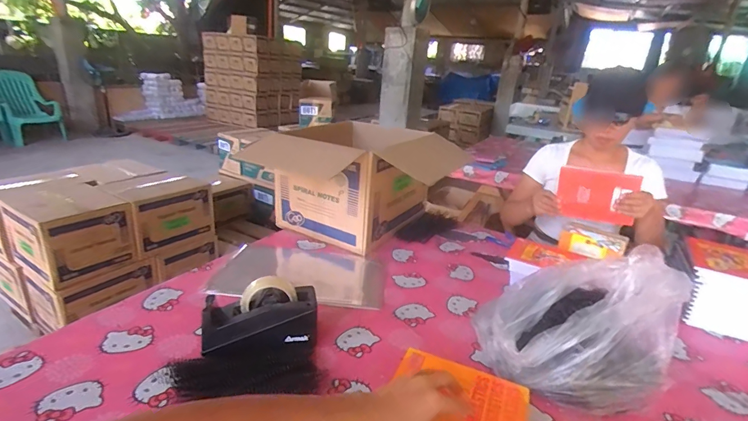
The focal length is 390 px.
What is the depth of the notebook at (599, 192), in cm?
109.0
